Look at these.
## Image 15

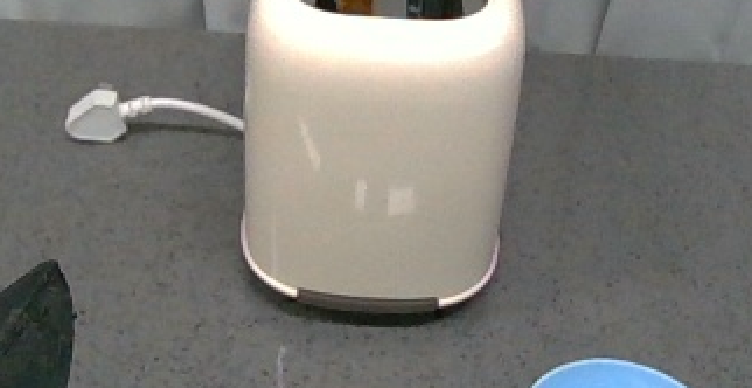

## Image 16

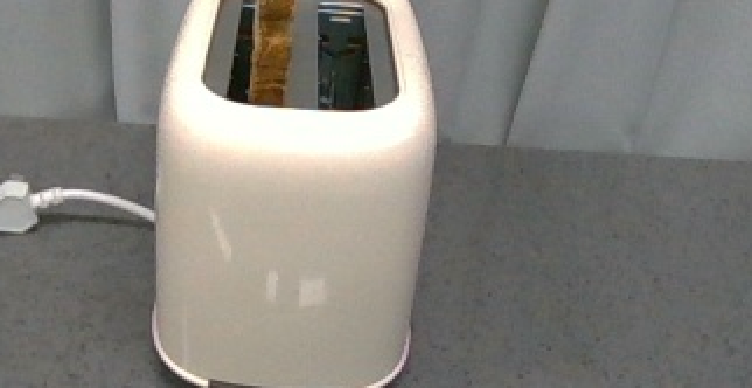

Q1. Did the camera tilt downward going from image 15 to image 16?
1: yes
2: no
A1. 2

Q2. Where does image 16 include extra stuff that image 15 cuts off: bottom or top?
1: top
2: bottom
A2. 1

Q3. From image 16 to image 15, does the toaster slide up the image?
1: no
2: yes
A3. 2

